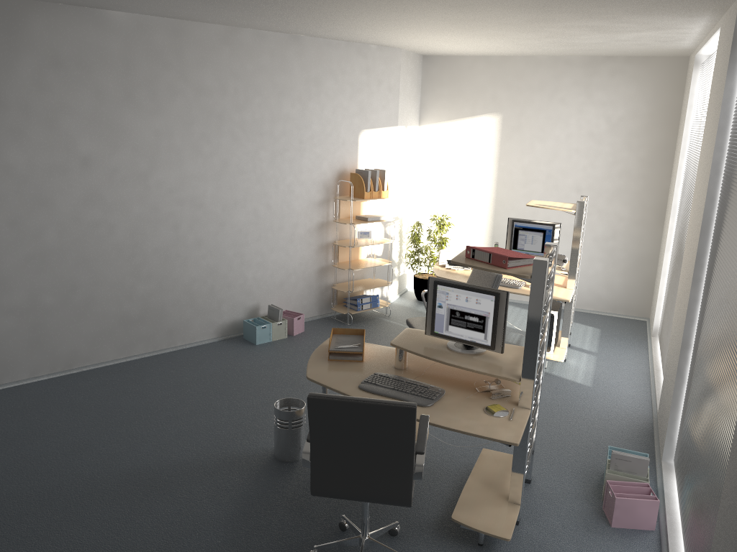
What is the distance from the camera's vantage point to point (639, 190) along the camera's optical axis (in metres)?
7.33

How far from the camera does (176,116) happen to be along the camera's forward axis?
223 inches

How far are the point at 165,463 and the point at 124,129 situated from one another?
9.33ft

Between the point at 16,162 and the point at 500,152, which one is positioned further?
the point at 500,152

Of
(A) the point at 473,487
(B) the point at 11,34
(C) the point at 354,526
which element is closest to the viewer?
(C) the point at 354,526

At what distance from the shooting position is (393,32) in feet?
19.1

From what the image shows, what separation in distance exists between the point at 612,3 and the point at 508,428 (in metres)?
2.71

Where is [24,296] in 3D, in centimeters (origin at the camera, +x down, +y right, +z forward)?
(17, -277, 514)

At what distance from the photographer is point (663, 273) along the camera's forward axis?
21.9ft

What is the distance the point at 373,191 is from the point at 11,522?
14.9 feet

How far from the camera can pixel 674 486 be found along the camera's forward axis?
4.03m

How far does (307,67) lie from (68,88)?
233cm

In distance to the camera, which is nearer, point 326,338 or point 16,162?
point 16,162

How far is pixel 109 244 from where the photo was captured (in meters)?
5.50

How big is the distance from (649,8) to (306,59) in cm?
337

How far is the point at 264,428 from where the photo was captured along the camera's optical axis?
4671 millimetres

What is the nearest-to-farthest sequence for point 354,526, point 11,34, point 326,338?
point 354,526 < point 11,34 < point 326,338

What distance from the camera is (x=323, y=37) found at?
6368 millimetres

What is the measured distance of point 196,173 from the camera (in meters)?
5.90

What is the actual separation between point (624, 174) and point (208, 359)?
5048mm

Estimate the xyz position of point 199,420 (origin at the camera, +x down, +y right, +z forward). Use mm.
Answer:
(1077, -1259, 4763)

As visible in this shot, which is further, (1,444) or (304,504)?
(1,444)

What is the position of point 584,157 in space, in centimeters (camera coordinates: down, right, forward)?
(-139, 253, 748)
